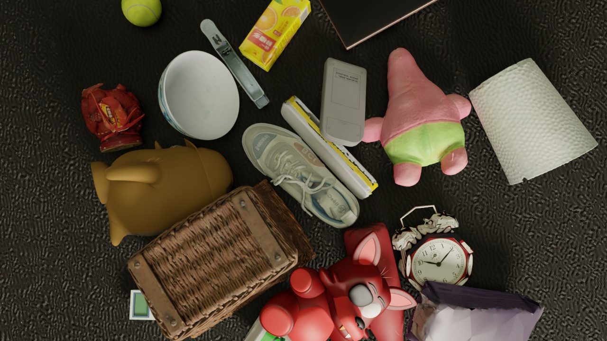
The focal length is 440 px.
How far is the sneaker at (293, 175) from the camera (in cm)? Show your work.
Opposite edges: (250, 125), (351, 225)
True span across the line of sight ≈ 23.3 cm
Apparent span = √((351 - 250)² + (225 - 125)²) = 142 px
Depth = focal length · true span / apparent span = 440 · 23.3 / 142 = 72.2 cm
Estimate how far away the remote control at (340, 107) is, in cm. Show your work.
Opposite edges: (346, 62), (340, 145)
True span across the line of sight ≈ 13.6 cm
Apparent span = √((346 - 340)² + (145 - 62)²) = 83 px
Depth = focal length · true span / apparent span = 440 · 13.6 / 83 = 72.1 cm
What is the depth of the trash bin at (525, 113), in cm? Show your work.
Opposite edges: (506, 68), (556, 168)
True span across the line of sight ≈ 17.7 cm
Apparent span = √((556 - 506)² + (168 - 68)²) = 112 px
Depth = focal length · true span / apparent span = 440 · 17.7 / 112 = 69.5 cm
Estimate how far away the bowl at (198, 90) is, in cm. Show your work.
Opposite edges: (198, 50), (198, 139)
True span across the line of sight ≈ 14.8 cm
Apparent span = 139 - 50 = 89 px
Depth = focal length · true span / apparent span = 440 · 14.8 / 89 = 73.2 cm
